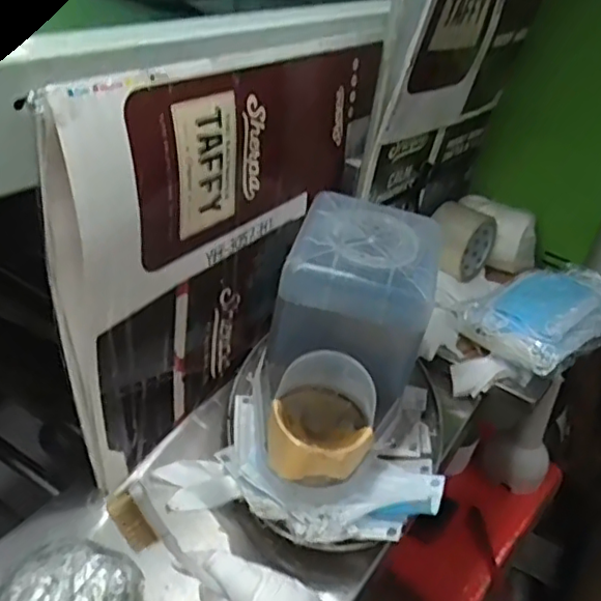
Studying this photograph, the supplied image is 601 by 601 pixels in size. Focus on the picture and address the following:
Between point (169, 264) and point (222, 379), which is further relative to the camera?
point (222, 379)

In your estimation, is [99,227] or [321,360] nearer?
[99,227]

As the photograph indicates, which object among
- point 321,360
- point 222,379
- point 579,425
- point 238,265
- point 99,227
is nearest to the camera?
point 99,227

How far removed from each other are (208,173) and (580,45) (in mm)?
923

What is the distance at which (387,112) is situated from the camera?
0.659m

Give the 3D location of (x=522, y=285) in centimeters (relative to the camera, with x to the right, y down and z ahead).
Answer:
(26.3, -1.8, 74.6)

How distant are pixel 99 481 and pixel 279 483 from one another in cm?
15.0

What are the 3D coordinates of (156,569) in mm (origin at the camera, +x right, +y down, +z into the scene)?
(-146, 273, 644)

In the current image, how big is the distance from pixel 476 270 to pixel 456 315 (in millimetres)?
131

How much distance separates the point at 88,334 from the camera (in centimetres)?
46.2

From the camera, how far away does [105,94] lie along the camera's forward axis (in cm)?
40.8

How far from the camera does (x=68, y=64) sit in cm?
39.5

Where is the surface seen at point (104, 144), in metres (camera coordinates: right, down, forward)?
(-0.128, -0.102, 0.412)

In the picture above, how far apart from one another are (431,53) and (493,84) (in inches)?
9.39

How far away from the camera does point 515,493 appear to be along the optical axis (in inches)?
35.85

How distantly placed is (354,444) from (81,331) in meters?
0.236

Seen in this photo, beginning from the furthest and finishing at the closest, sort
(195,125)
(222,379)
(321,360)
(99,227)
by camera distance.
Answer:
(222,379), (321,360), (195,125), (99,227)

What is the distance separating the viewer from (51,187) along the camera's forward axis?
1.325ft

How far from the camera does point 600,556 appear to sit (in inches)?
47.14

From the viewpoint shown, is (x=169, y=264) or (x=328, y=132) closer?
(x=169, y=264)

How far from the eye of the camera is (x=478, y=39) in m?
0.710

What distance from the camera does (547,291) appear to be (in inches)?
29.23

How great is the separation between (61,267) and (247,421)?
9.34 inches
